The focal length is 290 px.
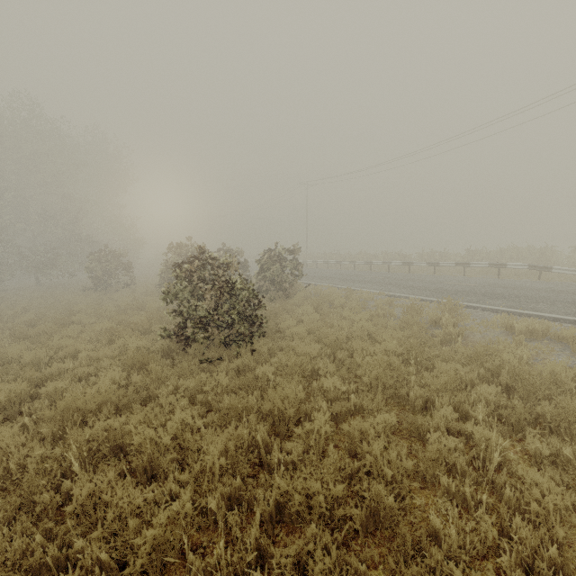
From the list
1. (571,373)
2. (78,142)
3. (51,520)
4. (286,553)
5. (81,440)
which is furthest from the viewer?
(78,142)

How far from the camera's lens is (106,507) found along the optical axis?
3229 mm

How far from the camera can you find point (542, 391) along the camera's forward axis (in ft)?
14.6

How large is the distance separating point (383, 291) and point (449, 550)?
12.8 m

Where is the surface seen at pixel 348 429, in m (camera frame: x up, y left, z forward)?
(-1.88, -0.81, 3.82)

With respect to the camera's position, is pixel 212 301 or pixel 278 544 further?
pixel 212 301

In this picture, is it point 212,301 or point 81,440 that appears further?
point 212,301

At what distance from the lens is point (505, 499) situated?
2.92m

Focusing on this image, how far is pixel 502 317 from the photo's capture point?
9.12 meters

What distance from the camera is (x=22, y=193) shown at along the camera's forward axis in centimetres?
2600

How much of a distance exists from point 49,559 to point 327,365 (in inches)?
198

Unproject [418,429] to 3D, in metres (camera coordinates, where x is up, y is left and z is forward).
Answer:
(-2.07, -1.91, 4.21)

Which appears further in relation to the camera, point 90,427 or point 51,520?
point 90,427

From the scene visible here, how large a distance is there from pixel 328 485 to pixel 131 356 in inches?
221

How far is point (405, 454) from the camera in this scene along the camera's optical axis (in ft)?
11.8

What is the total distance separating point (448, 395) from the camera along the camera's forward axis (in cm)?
476

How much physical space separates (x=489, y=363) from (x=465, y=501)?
339cm

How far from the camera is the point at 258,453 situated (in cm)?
408

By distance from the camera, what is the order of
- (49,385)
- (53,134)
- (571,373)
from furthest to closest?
(53,134) > (49,385) > (571,373)

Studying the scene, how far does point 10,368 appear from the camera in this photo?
6840mm

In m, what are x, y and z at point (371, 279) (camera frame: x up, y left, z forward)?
(0.56, -5.41, 18.72)
